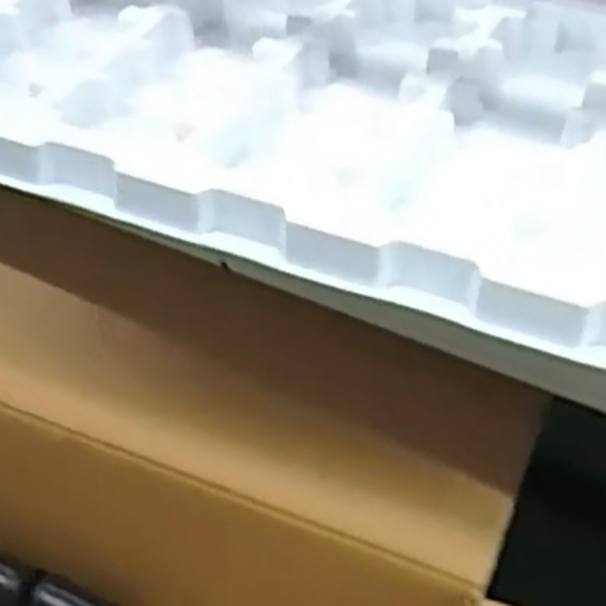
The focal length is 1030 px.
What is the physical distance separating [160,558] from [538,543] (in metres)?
0.394

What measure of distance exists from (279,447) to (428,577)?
0.369ft

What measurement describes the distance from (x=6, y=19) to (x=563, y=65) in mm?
295

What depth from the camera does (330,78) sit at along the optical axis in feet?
1.720

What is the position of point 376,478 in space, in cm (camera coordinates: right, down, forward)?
(4.0, 9.6, 56.1)

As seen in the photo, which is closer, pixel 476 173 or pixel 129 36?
pixel 476 173

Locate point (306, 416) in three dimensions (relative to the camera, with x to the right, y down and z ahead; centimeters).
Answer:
(0.2, 6.5, 58.7)

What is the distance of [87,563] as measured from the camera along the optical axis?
691 millimetres

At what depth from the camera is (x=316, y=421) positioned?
1.916 feet

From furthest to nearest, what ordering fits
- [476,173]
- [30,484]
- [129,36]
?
[30,484] → [129,36] → [476,173]

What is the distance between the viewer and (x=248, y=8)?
1.931 feet

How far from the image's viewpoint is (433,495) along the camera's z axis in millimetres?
551

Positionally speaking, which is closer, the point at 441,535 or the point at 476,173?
the point at 476,173

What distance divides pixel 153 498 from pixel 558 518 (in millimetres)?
420

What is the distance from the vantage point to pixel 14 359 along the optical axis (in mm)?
624

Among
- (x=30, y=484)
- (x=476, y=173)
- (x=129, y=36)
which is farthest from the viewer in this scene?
(x=30, y=484)

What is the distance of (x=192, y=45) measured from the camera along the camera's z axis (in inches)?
21.80

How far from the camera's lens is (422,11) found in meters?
0.557

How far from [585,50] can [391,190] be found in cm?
17.4

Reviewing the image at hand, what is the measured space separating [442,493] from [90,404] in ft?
0.701

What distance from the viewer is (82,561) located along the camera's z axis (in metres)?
0.693

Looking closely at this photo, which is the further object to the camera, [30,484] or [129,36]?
[30,484]

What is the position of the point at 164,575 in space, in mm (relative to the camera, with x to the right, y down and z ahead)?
(-89, 175, 651)
